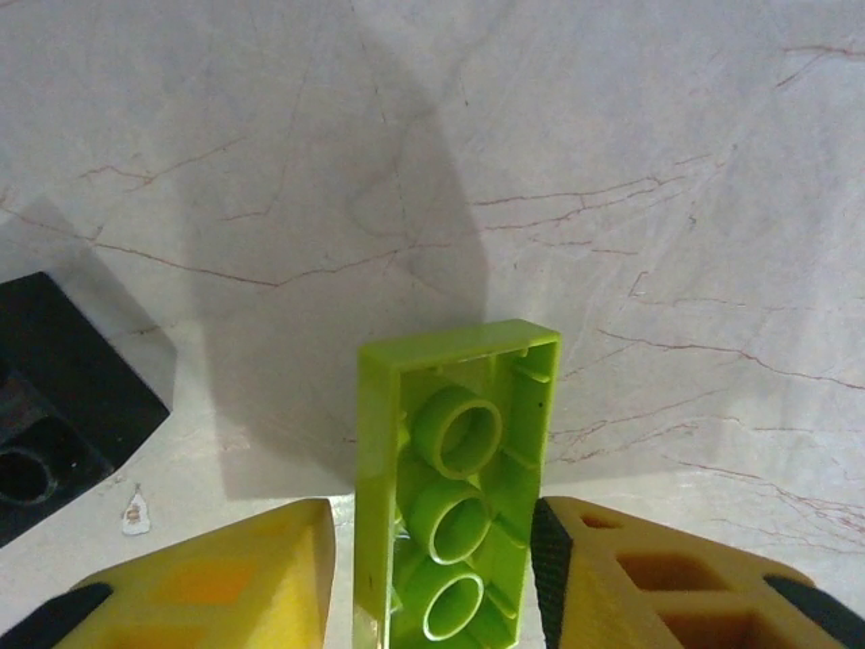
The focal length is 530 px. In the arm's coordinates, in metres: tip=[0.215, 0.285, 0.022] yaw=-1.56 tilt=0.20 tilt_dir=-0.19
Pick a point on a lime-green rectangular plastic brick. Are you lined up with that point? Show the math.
Lime-green rectangular plastic brick: pixel (454, 404)
Spot straight below the gripper: (434, 526)
Error right in the picture ≈ 0.002 m
Error up in the picture ≈ 0.027 m
Picture right, in the arm's axes = (cos(yaw), sin(yaw)) = (cos(-1.56), sin(-1.56)) = (0.011, -1.000)
Picture up, in the arm's axes = (-sin(yaw), cos(yaw)) = (1.000, 0.011)
Move = error right × picture right + error up × picture up = 0.002 × (0.011, -1.000) + 0.027 × (1.000, 0.011) = (0.027, -0.002) m
New position = tip + move = (0.215, 0.285) + (0.027, -0.002) = (0.242, 0.283) m
Distance to move = √(0.027² + (-0.002)²) = 0.027 m
Lined up (within 0.02 m)? 0.027 ≥ 0.02, so no
